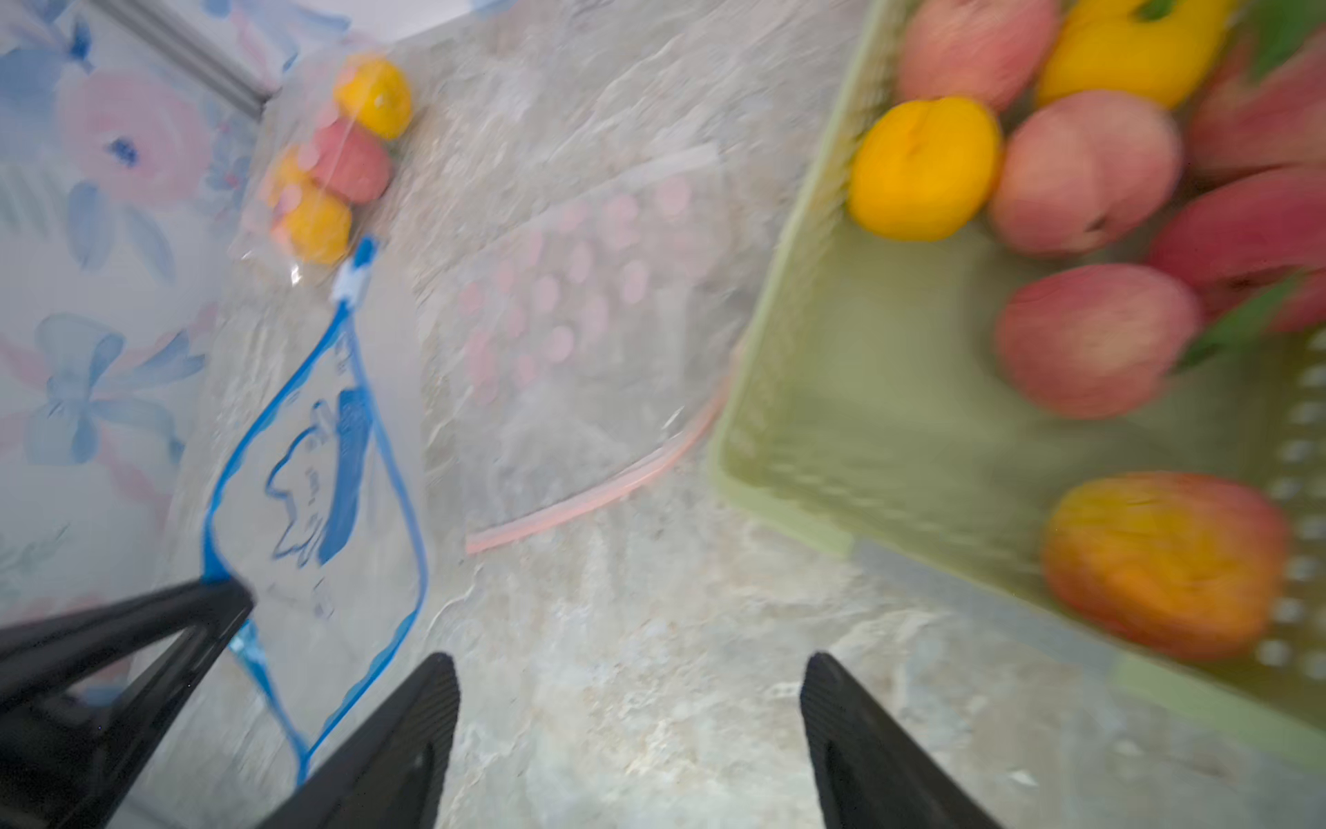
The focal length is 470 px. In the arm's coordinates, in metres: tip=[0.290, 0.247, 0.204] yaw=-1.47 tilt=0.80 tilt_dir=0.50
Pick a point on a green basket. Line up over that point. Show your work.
Green basket: at (877, 444)
Spot straight below the gripper: (760, 594)
Gap right in the image ≈ 0.070 m
Gap up in the image ≈ 0.077 m
Image right, in the arm's axes = (cos(yaw), sin(yaw)) = (cos(-1.47), sin(-1.47)) = (0.101, -0.995)
Image up, in the arm's axes = (-sin(yaw), cos(yaw)) = (0.995, 0.101)
Move = gap right × image right + gap up × image up = 0.070 × (0.101, -0.995) + 0.077 × (0.995, 0.101) = (0.084, -0.062) m
Target = tip + move = (0.290, 0.247) + (0.084, -0.062) = (0.374, 0.185) m
Length of the move = √(0.084² + (-0.062)²) = 0.104 m
Already lined up (within 0.02 m)? 0.104 ≥ 0.02, so no
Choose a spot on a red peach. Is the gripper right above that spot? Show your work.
Red peach: at (974, 44)
Spot straight below the gripper: (760, 594)
Gap right in the image ≈ 0.128 m
Gap up in the image ≈ 0.253 m
Image right, in the arm's axes = (cos(yaw), sin(yaw)) = (cos(-1.47), sin(-1.47)) = (0.101, -0.995)
Image up, in the arm's axes = (-sin(yaw), cos(yaw)) = (0.995, 0.101)
Move = gap right × image right + gap up × image up = 0.128 × (0.101, -0.995) + 0.253 × (0.995, 0.101) = (0.265, -0.102) m
Target = tip + move = (0.290, 0.247) + (0.265, -0.102) = (0.555, 0.145) m
Length of the move = √(0.265² + (-0.102)²) = 0.284 m
Lined up (within 0.02 m)? 0.284 ≥ 0.02, so no
